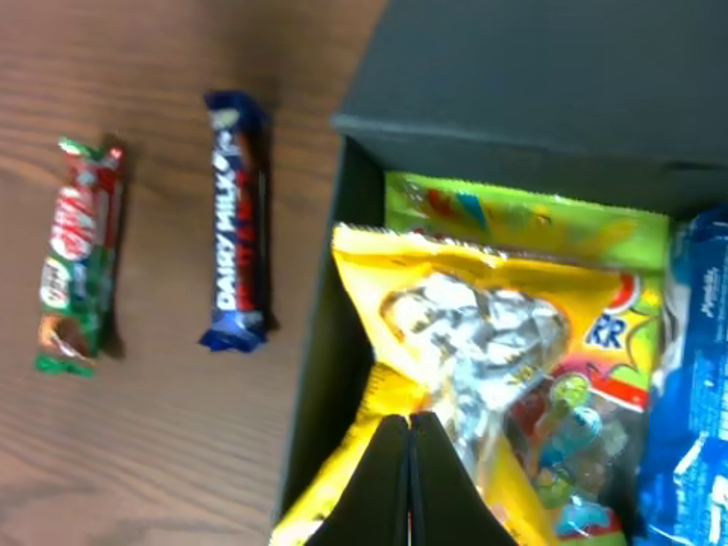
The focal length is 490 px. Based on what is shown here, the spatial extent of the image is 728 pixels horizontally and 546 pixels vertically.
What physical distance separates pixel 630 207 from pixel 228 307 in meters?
0.202

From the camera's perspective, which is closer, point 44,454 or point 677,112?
point 677,112

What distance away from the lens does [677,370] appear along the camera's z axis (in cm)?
18.9

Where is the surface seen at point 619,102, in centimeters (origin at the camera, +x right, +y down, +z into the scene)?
(9.1, -6.1, 16.8)

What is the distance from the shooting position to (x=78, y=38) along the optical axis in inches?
13.43

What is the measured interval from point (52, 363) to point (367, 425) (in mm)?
203

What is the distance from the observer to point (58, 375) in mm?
327

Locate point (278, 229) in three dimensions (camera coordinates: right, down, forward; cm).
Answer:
(-4.8, -2.5, 28.6)

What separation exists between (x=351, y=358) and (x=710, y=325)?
0.150m

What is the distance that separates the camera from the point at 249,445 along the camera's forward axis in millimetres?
282

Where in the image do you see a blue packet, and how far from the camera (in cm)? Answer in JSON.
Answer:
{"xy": [724, 378], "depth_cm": 17.6}

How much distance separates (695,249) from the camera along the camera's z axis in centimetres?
19.0

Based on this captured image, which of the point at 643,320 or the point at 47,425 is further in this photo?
the point at 47,425

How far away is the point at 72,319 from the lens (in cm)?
29.2

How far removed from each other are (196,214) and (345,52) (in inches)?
5.09

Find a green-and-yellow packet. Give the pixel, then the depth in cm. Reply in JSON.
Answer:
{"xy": [530, 213], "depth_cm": 22.4}

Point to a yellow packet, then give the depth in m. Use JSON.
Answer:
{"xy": [437, 317], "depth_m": 0.182}

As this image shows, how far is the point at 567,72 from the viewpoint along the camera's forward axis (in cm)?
18.0

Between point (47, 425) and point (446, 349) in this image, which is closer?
point (446, 349)

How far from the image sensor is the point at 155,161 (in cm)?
31.5
